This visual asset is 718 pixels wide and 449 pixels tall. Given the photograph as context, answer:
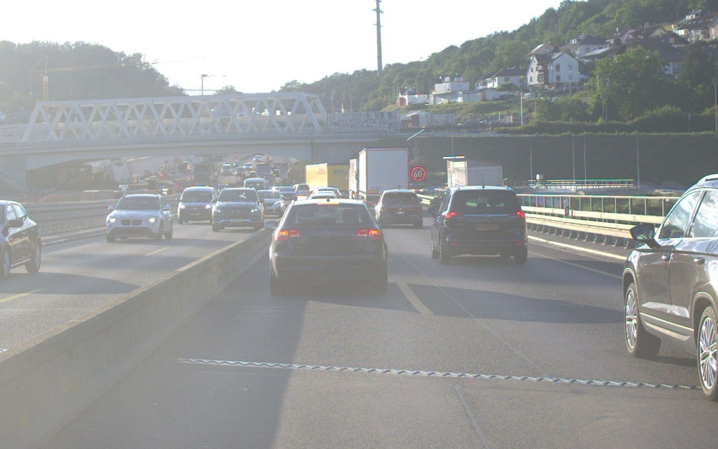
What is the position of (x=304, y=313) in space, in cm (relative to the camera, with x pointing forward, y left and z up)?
(1773, 68, -110)

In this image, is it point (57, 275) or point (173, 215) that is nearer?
point (57, 275)

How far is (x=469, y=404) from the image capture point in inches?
404

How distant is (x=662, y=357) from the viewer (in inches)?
465

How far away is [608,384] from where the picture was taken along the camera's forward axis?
36.3ft

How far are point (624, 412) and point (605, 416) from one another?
0.41m

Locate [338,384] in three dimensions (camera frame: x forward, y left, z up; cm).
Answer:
(1135, 16, -127)

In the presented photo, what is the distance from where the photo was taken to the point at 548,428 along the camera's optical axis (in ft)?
30.1

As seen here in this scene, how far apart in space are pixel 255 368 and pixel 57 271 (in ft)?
52.4

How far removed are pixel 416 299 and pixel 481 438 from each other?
11.1 meters

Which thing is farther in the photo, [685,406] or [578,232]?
[578,232]

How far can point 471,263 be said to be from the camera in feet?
93.2

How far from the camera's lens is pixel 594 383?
1110cm

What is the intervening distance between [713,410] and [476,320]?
687 cm

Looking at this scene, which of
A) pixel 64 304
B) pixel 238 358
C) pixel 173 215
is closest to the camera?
pixel 238 358

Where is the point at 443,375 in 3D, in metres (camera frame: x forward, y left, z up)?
(11.68, -0.69, -1.23)

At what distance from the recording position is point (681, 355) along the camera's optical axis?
38.7 feet

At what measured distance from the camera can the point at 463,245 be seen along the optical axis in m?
28.2

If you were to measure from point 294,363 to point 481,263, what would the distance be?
16.7 meters

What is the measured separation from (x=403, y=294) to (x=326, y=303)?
142 centimetres

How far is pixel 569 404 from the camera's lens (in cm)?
1005

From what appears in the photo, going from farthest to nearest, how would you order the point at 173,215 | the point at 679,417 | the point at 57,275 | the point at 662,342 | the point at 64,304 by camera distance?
the point at 173,215 → the point at 57,275 → the point at 64,304 → the point at 662,342 → the point at 679,417

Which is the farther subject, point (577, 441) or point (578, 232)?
point (578, 232)
